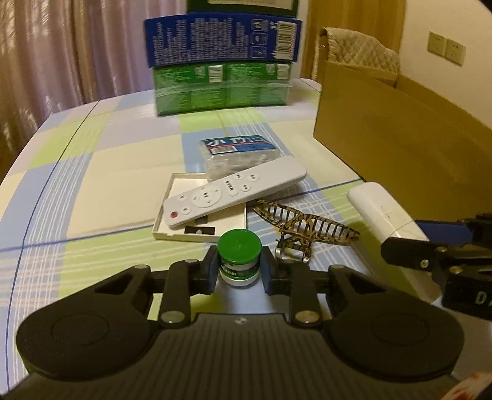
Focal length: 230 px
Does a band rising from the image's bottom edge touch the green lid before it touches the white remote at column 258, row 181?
yes
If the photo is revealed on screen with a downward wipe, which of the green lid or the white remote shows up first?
the white remote
